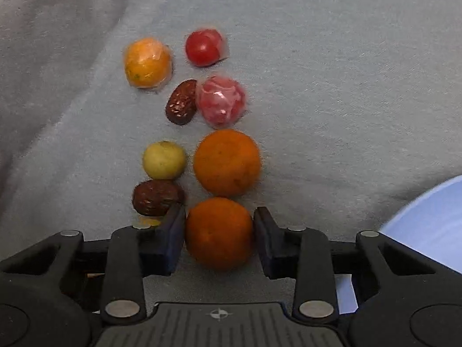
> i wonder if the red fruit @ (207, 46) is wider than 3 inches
no
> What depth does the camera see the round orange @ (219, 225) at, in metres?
0.130 metres
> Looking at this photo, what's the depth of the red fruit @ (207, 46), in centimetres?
23.8 centimetres
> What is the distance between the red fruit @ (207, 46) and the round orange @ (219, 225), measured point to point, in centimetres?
14.9 centimetres
